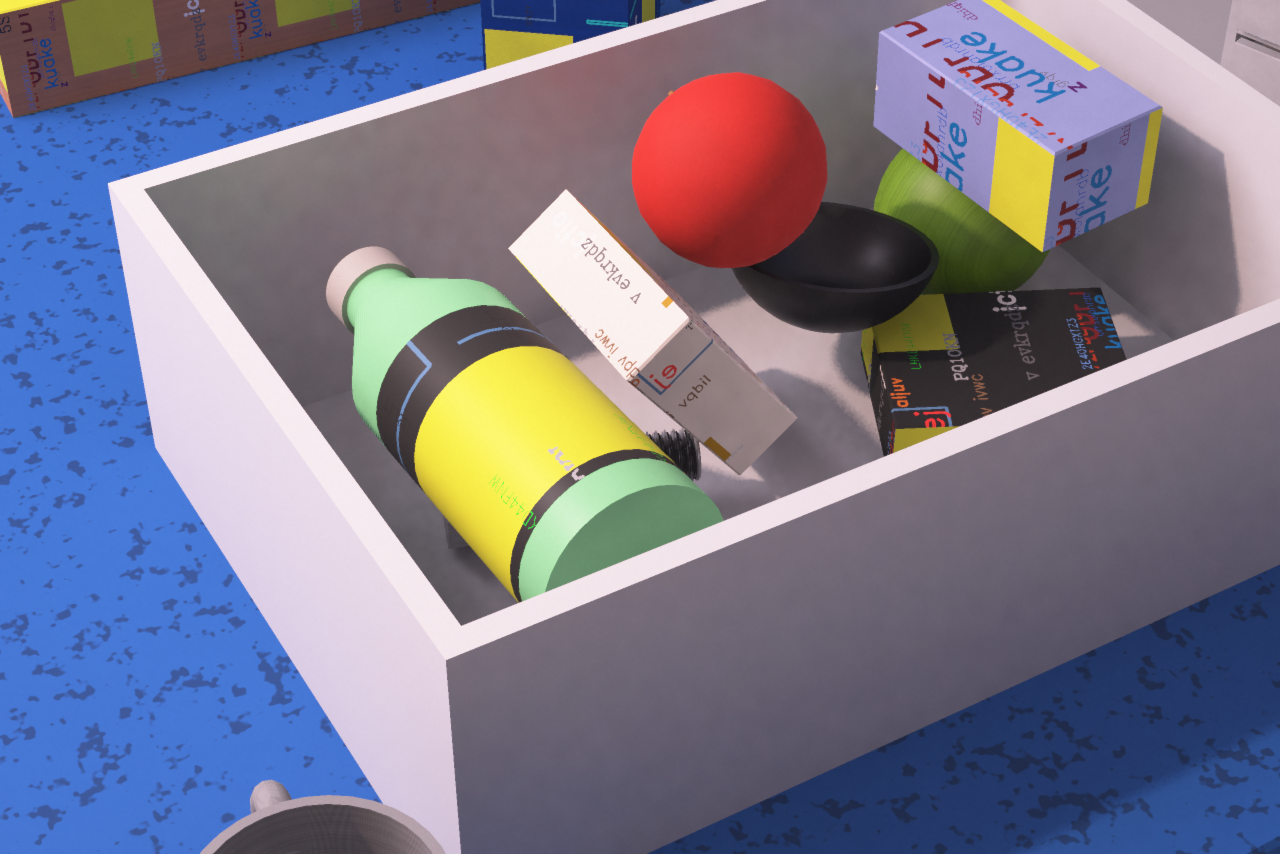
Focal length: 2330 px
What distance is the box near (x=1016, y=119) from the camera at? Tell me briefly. About 83.2 cm.
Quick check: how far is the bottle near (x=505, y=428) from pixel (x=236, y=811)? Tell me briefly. About 15.4 cm apart.
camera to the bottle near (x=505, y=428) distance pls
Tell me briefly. Around 70.7 cm.
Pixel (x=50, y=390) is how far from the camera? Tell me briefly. 90.3 cm from the camera.
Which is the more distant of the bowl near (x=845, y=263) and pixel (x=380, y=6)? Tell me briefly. It's pixel (x=380, y=6).
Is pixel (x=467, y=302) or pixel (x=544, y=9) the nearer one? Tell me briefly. Pixel (x=467, y=302), by the look of it.
